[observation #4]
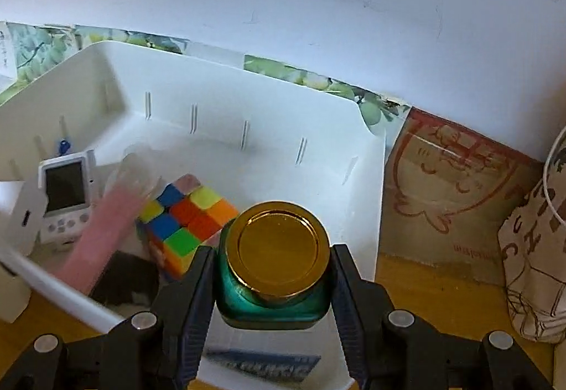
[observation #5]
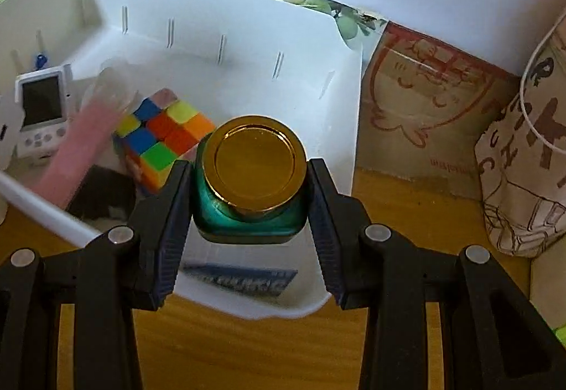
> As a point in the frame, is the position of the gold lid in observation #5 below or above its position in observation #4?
above
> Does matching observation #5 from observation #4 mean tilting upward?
no
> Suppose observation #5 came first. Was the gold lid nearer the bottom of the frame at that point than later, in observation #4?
no
